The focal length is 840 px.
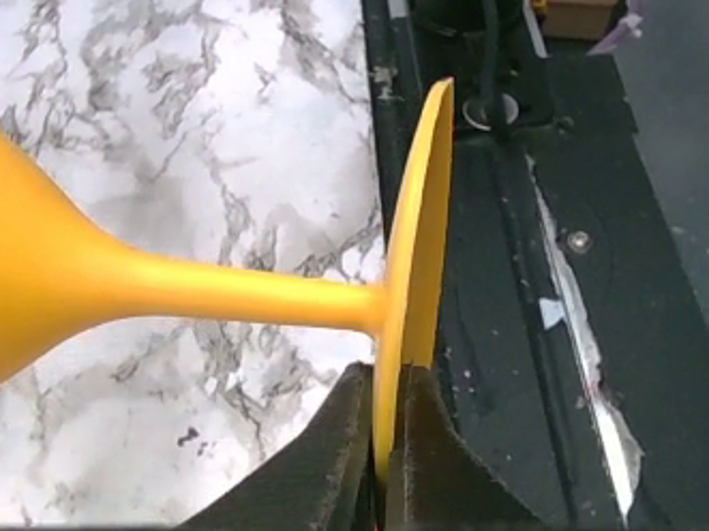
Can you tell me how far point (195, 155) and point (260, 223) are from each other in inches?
2.53

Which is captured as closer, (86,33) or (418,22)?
(418,22)

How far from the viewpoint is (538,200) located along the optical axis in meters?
0.43

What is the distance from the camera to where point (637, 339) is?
14.80 inches

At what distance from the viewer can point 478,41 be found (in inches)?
19.23

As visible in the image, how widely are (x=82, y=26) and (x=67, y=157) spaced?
4.53 inches

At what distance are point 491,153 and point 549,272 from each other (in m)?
0.08

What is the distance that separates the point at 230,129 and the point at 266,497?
1.346 feet

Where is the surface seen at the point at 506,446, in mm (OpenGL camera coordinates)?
(65, -78, -355)

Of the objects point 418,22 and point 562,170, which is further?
point 418,22

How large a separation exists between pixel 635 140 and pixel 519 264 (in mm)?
107

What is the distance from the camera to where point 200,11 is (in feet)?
1.79

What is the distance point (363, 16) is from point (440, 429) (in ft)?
1.51

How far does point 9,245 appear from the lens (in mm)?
135

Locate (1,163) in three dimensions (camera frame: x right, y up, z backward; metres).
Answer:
(-0.056, 0.016, -0.140)

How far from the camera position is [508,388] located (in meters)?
0.37

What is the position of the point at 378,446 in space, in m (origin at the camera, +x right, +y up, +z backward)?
(0.003, -0.023, -0.108)

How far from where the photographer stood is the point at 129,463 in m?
0.36

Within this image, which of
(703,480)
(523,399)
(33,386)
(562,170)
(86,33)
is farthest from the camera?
(86,33)

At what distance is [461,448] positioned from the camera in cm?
10.2

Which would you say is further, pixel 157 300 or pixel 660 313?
pixel 660 313

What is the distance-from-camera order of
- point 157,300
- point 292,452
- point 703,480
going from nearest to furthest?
1. point 292,452
2. point 157,300
3. point 703,480

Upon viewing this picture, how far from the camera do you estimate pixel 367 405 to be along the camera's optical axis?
4.84 inches
